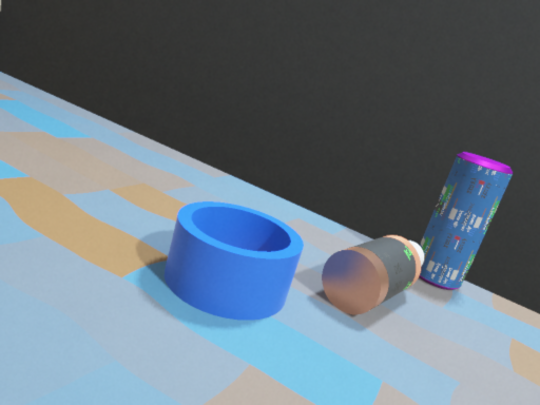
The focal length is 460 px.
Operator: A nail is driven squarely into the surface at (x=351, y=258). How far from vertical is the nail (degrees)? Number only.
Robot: 90
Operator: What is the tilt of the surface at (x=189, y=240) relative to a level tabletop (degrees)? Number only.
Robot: 89
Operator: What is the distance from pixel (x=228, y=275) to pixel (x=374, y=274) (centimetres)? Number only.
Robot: 11.5
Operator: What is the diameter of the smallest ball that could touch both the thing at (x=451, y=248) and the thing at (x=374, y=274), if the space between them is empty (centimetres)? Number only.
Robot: 2.1
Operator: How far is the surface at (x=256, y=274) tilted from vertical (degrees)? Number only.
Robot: 0
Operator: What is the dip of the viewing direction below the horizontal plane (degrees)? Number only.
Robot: 17
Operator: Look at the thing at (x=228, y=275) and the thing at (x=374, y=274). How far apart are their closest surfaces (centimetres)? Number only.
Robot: 2.8
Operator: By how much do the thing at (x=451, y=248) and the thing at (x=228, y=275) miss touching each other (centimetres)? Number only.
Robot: 17.4
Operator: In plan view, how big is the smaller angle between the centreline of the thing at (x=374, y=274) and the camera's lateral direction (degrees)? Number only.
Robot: 51
